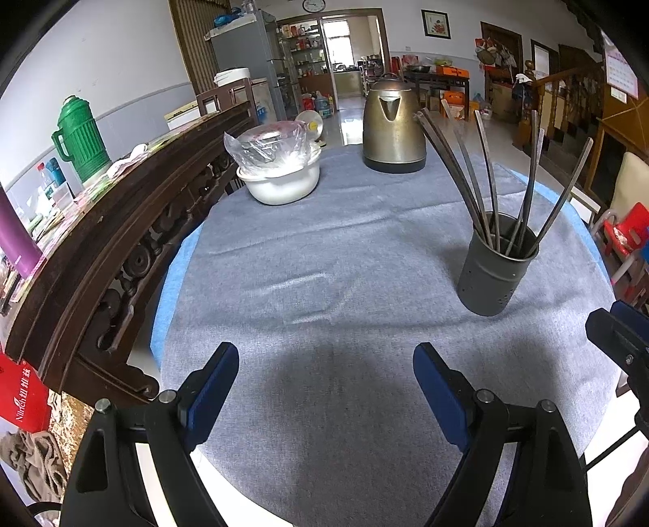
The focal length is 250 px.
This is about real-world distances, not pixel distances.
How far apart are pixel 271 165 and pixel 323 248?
19.9 centimetres

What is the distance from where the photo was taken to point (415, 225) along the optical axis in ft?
1.34

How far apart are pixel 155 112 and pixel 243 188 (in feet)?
5.27

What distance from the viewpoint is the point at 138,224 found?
1.218 feet

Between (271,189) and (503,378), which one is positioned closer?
(503,378)

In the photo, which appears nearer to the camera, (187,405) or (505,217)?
(187,405)

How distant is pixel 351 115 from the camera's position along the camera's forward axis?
10.906 ft

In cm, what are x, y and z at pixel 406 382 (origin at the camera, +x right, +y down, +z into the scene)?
(8.8, 11.3, 24.1)

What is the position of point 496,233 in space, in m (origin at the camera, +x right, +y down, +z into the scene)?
(0.209, -0.054, 0.246)

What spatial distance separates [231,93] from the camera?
1181 mm

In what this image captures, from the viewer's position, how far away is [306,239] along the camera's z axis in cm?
42.5

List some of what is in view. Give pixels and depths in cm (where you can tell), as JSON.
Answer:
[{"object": "brass-coloured metal electric kettle", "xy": [392, 125], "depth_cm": 46.7}, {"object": "clear plastic bag", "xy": [280, 166]}, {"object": "dark carved wooden rail", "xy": [121, 226], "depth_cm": 32.7}, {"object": "green ribbed thermos jug", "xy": [81, 140]}, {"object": "round counter", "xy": [308, 283], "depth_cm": 35.8}]

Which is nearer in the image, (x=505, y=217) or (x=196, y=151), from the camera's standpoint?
(x=505, y=217)

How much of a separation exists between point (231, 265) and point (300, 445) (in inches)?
12.18

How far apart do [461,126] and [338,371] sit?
3763mm

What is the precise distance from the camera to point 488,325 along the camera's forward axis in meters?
0.26

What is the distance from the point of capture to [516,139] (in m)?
2.11

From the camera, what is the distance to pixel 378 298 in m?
0.32
